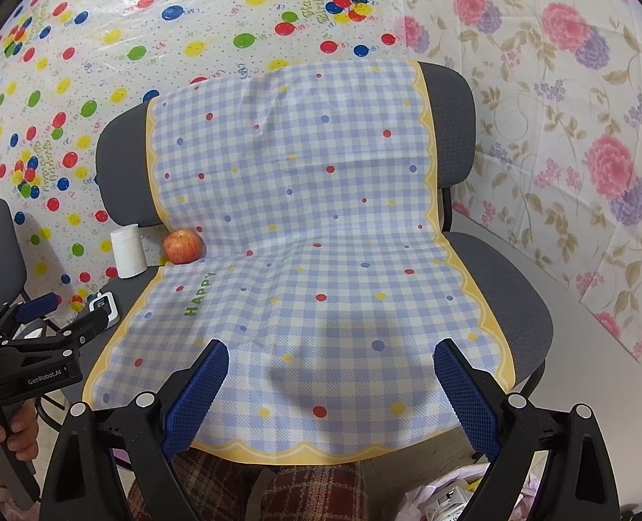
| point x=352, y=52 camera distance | 23 inches |
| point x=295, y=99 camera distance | 17 inches |
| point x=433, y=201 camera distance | 20 inches |
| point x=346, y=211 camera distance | 21 inches |
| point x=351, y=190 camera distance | 20 inches |
